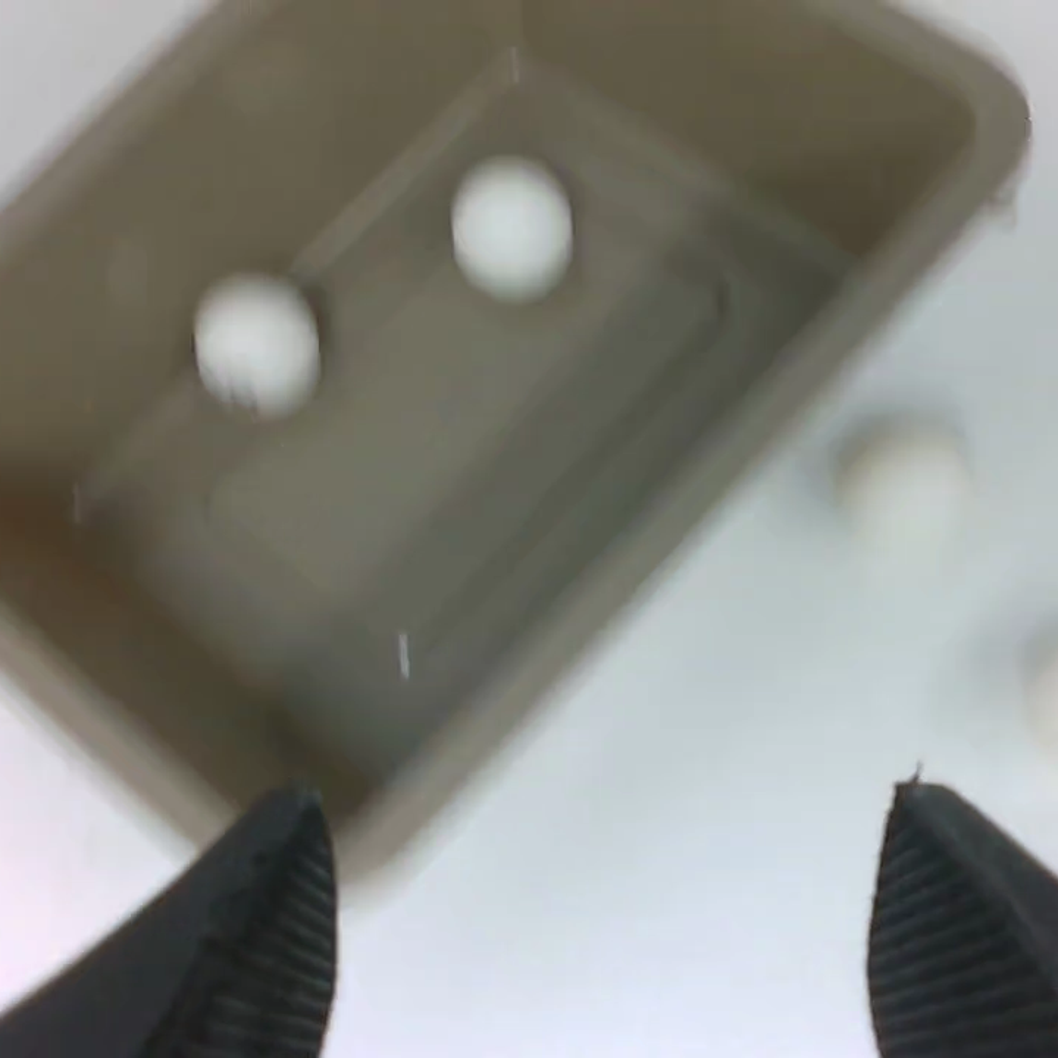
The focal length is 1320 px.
(1) Please check if the ball seen at (x=510, y=200)'s width goes beyond 0.016 metres. (yes/no)
Solution: yes
(2) How far off is the ball seen at (x=510, y=200) from whoever took this picture? Round it.
Solution: around 0.43 metres
